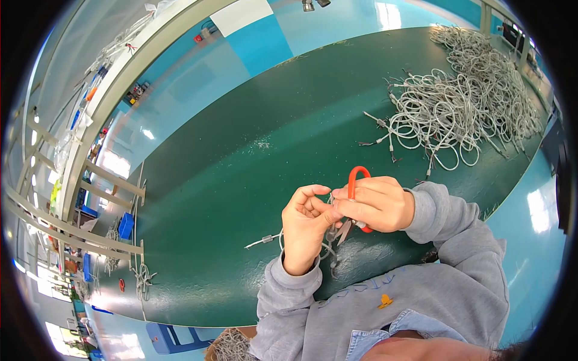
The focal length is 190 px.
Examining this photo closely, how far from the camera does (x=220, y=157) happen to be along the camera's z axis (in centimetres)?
65.0

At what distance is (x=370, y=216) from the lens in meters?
0.183

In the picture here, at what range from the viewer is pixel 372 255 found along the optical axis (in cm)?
36.4

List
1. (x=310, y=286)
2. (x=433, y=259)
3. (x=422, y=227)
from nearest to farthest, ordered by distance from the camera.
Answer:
(x=422, y=227), (x=310, y=286), (x=433, y=259)

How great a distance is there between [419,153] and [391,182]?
321 millimetres

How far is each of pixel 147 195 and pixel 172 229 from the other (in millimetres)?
372

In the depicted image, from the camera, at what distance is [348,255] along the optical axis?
38.5 centimetres

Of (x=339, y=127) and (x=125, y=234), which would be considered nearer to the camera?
(x=339, y=127)

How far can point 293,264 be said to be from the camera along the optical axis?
9.72 inches

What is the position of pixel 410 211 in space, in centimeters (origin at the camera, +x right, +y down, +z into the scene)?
(16.0, 3.1, 20.7)

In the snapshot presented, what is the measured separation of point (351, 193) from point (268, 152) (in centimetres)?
40.7

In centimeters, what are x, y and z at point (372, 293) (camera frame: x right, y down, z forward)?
(14.2, 18.1, 25.5)

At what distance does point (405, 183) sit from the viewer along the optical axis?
39.2cm

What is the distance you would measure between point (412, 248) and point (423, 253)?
0.033m

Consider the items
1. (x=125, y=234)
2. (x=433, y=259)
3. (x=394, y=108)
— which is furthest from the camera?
(x=125, y=234)

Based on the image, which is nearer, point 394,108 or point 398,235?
point 398,235

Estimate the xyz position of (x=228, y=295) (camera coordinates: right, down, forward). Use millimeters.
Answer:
(-178, 314, 452)

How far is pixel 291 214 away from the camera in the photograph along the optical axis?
0.837 feet

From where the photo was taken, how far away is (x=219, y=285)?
1.548ft

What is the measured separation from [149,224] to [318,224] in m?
0.854

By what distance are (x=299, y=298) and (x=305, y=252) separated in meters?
0.091

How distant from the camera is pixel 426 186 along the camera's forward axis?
243 millimetres

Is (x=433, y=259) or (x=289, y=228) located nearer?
(x=289, y=228)
